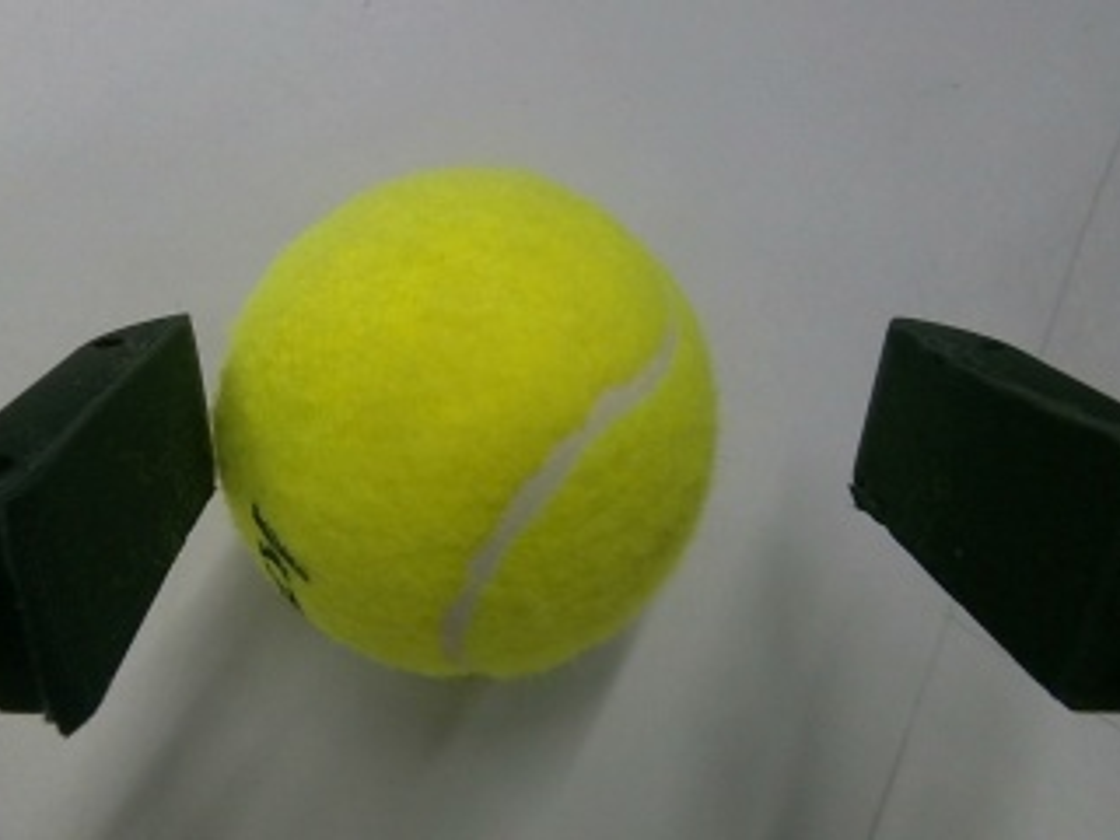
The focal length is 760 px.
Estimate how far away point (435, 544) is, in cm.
7.6
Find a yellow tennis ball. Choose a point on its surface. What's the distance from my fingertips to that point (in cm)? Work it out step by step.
Where the fingertips would meet: at (519, 386), depth ≈ 10.8 cm
Yellow tennis ball: at (463, 411), depth ≈ 7.4 cm
Forward = object depth − fingertip depth = 7.4 − 10.8 = -3.4 cm
Right of the fingertips ≈ -0.7 cm
Down from the fingertips ≈ 0.4 cm
Straight-line distance = √(forward² + right² + down²) = √((-3.4)² + (-0.7)² + 0.4²) = 3.5 cm
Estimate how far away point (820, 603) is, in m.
0.139
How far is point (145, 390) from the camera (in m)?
0.082
